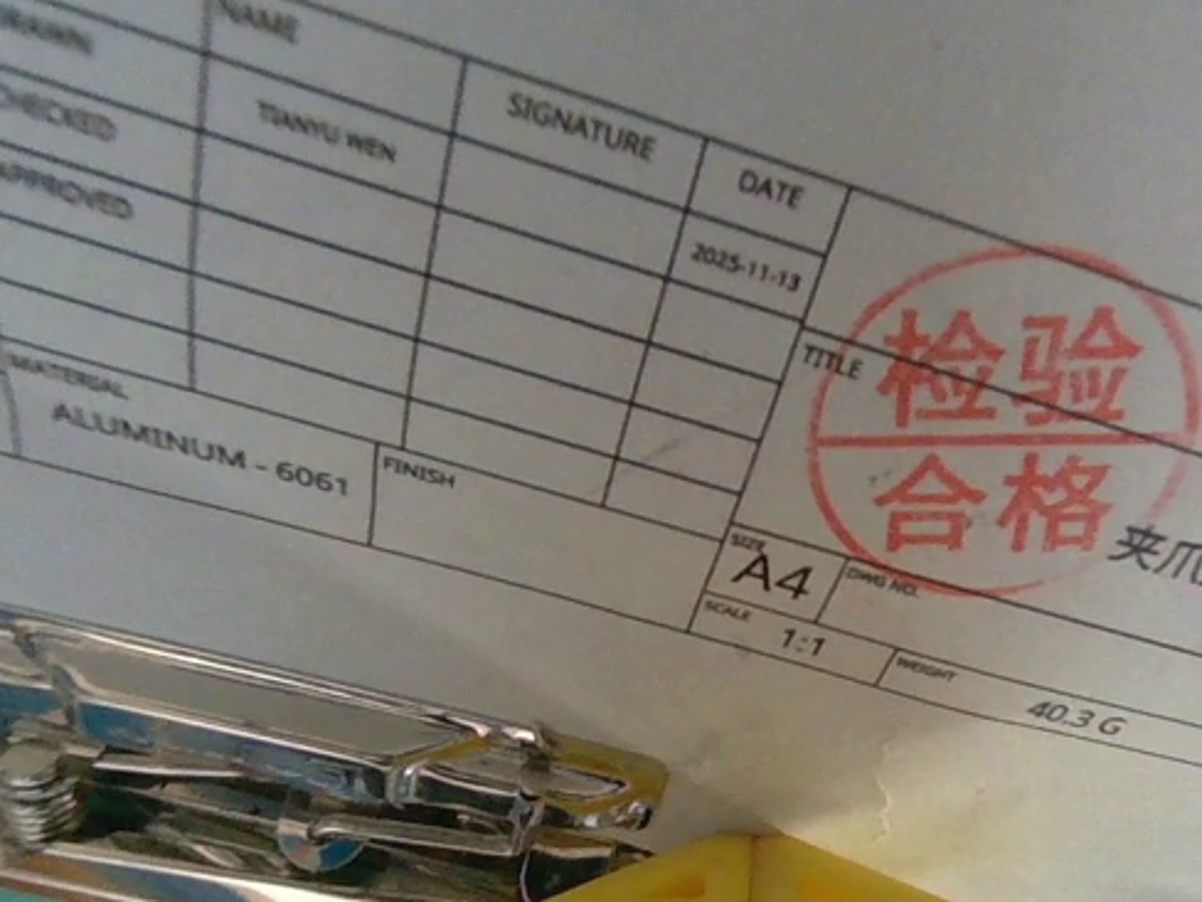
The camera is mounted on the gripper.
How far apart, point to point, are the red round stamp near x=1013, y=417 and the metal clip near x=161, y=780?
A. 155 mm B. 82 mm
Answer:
B
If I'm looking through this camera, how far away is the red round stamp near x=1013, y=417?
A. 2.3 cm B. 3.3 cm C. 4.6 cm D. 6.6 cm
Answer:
D
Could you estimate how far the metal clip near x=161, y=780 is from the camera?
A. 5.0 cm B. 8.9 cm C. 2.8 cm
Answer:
B
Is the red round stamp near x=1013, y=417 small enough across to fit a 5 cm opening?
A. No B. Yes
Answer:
B
